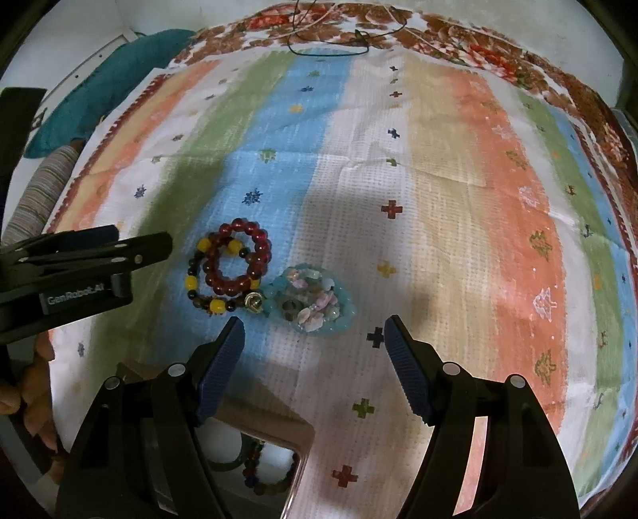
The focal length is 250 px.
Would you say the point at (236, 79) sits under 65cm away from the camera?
yes
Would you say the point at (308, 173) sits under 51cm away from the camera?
yes
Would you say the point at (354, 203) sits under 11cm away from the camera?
no
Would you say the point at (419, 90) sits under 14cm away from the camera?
no
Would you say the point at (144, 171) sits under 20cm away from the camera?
no
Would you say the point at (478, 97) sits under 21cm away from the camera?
no
